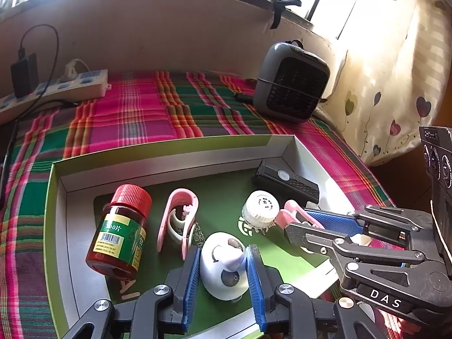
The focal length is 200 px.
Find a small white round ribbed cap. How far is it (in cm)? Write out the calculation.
Position in the image: (261, 206)
Edge pixels: (251, 225), (270, 193)
Span in pixels = √((270 − 251)² + (225 − 193)²) = 37 px
Real span ≈ 3.0 cm
Distance = focal length × real span ÷ span in pixels = 200 × 3.0 ÷ 37 = 16.2 cm
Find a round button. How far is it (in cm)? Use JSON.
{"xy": [283, 174], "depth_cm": 17.8}
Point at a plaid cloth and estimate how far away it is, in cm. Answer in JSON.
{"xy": [207, 106], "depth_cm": 26.2}
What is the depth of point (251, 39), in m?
0.33
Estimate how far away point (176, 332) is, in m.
0.06
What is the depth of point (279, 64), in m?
0.23
